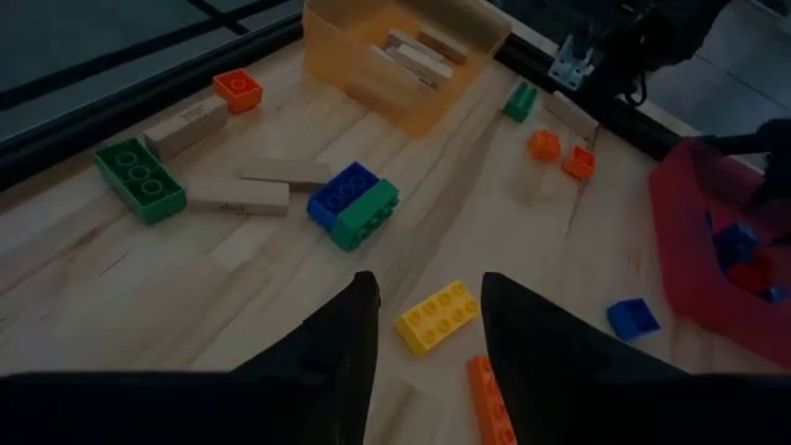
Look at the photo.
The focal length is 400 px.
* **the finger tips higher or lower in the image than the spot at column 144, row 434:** higher
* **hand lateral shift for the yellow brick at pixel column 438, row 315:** 0.02 meters to the right
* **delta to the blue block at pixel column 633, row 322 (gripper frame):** 0.21 meters to the right, 0.15 meters down, 0.22 meters forward
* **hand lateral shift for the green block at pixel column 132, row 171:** 0.20 meters to the left
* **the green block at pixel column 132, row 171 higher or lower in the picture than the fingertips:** higher
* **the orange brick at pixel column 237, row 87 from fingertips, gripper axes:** 0.16 meters to the left, 0.05 meters up, 0.30 meters forward
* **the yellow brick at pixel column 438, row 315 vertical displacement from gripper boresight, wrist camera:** 0.11 meters down
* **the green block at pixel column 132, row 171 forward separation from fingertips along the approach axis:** 0.19 meters
